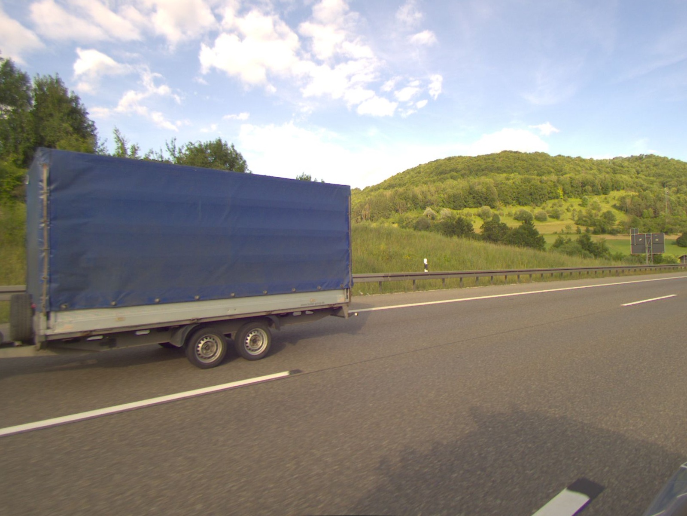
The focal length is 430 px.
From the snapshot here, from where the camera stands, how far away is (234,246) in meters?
5.71

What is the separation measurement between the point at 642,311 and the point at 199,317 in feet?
36.0

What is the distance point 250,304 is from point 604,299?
40.5 feet

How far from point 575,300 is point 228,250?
11.9m

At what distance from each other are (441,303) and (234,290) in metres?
8.01

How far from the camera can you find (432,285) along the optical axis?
18.9 meters

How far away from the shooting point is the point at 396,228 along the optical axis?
97.4ft

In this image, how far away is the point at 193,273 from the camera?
5357 mm

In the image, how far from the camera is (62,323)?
520cm

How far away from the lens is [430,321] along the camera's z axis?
9.09m

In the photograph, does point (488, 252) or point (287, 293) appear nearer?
point (287, 293)

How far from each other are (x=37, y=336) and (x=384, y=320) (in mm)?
6095

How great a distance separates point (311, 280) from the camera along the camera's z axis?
256 inches

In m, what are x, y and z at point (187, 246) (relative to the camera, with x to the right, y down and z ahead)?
(-1.93, -0.13, 5.31)

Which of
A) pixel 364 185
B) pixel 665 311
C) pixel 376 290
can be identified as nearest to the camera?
pixel 364 185

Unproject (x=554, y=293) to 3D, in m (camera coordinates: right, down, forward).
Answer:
(7.84, 1.26, 15.70)

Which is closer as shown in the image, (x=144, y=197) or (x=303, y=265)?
(x=144, y=197)

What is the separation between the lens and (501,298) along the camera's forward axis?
1370 cm

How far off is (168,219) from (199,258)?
59 cm

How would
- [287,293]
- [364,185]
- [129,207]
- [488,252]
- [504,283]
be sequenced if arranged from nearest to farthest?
[129,207]
[287,293]
[364,185]
[504,283]
[488,252]

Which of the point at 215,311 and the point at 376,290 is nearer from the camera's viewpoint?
the point at 215,311

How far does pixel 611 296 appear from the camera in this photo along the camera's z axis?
48.2 feet

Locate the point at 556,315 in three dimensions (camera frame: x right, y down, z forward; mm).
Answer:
(5084, 1316, 10091)
